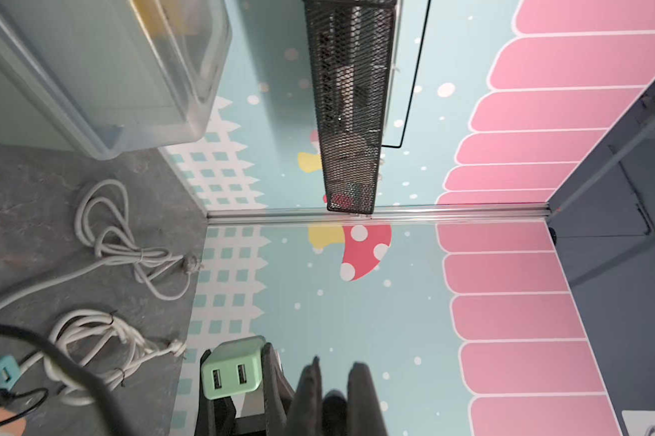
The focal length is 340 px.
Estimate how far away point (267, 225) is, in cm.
96.3
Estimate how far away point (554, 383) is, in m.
0.740
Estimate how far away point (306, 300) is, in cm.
85.4
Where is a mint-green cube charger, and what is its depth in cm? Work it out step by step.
Location: (231, 371)
Opposite edges: (201, 374), (261, 362)
Apparent size = sqrt((261 - 201)**2 + (374 - 362)**2) = 61 px
True size ~ 4.5 cm
Depth = focal length * true size / apparent size = 340 * 4.5 / 61 = 25.1 cm
